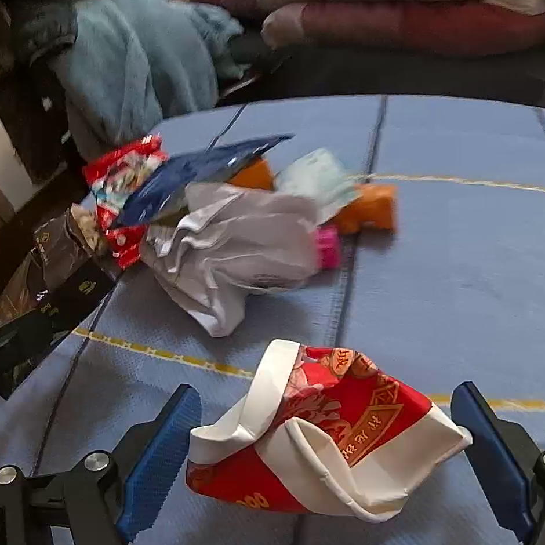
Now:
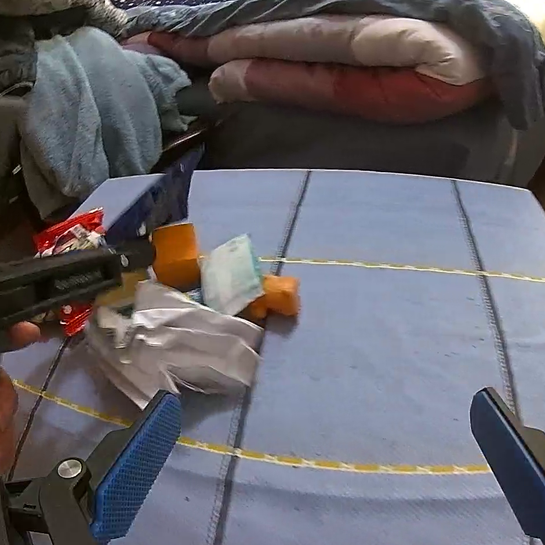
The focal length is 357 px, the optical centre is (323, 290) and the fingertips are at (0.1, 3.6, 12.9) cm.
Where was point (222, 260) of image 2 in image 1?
[301, 172]
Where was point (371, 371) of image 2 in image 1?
[486, 291]
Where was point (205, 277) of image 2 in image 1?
[283, 189]
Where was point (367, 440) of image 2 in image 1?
[494, 369]
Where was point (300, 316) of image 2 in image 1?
[398, 232]
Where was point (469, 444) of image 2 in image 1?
out of view
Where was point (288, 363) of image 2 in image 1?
[390, 283]
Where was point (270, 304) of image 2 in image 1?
[364, 216]
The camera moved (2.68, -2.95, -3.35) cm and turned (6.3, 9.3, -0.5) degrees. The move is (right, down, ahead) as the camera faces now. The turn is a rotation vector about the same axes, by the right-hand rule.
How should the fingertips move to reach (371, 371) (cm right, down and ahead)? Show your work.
Same point in image 1: (486, 291)
Lens distortion: too large to triangulate
Estimated depth ≈ 21.5 cm
Right of the camera ≈ 3.0 cm
Down from the camera ≈ 5.0 cm
Offset = (right, down, depth) − fingertips = (3.0, 5.0, 21.5) − (0.1, 3.6, 12.9) = (2.9, 1.4, 8.6) cm
If I closed now, would that point be between the fingertips? no
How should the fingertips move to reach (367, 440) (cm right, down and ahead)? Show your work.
Same point in image 1: (494, 369)
Lens distortion: too large to triangulate
Estimated depth ≈ 18.4 cm
Right of the camera ≈ 2.5 cm
Down from the camera ≈ 8.3 cm
Offset = (right, down, depth) − fingertips = (2.5, 8.3, 18.4) − (0.1, 3.6, 12.9) = (2.4, 4.7, 5.5) cm
If I closed now, would that point be between the fingertips? no
